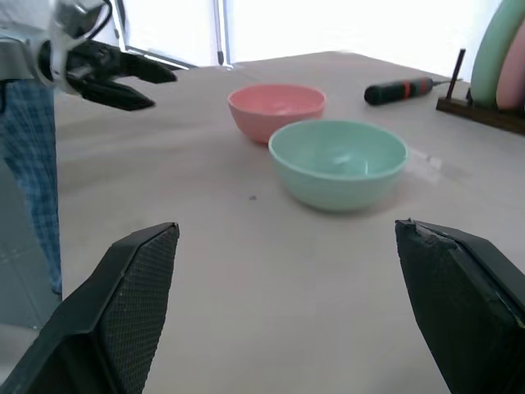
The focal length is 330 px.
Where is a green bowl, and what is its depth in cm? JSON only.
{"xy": [338, 166], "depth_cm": 36.0}
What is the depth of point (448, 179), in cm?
36.9
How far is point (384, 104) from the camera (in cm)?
59.5
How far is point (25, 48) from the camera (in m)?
0.36
